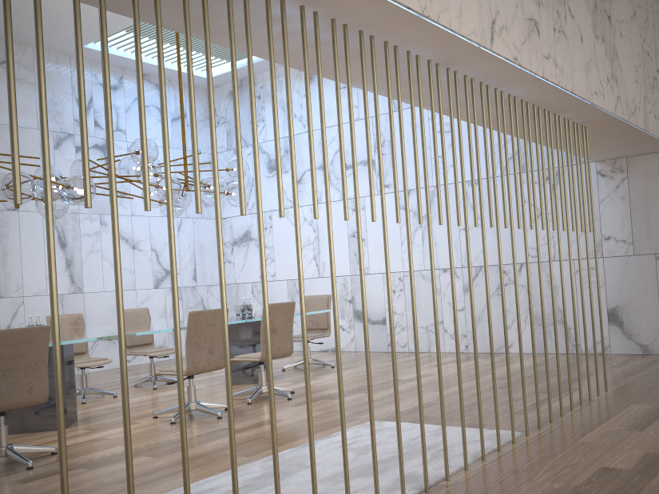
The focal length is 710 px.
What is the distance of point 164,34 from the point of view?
1082 centimetres

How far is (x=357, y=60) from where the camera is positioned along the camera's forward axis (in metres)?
4.31

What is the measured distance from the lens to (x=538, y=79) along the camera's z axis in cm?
504

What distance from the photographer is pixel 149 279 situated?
12054mm

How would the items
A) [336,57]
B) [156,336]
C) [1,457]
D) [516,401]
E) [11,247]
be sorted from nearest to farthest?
[336,57] → [1,457] → [516,401] → [11,247] → [156,336]

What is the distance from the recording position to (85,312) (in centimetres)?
1099

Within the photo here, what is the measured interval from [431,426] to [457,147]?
5.89 meters

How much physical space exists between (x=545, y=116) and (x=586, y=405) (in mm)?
2419

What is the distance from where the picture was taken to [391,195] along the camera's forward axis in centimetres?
1115

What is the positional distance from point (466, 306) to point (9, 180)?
6636mm

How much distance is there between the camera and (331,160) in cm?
1184

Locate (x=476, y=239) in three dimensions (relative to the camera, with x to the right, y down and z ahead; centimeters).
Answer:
(212, -11, 1028)

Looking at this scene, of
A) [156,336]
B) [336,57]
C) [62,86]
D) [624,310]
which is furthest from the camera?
[156,336]

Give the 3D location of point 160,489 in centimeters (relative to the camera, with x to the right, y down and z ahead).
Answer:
(-101, 145, 419)

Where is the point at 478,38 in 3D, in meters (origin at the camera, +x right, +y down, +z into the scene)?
(0.86, -1.21, 4.16)

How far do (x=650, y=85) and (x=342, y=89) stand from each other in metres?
5.25

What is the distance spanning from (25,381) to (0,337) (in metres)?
0.39

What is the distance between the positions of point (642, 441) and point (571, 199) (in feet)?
7.38

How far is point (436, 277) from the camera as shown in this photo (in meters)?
10.7

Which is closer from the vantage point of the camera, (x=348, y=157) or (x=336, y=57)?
(x=336, y=57)

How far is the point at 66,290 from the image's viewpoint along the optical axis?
10.8 m

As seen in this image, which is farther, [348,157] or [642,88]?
[348,157]

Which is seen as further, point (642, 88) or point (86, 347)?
point (86, 347)
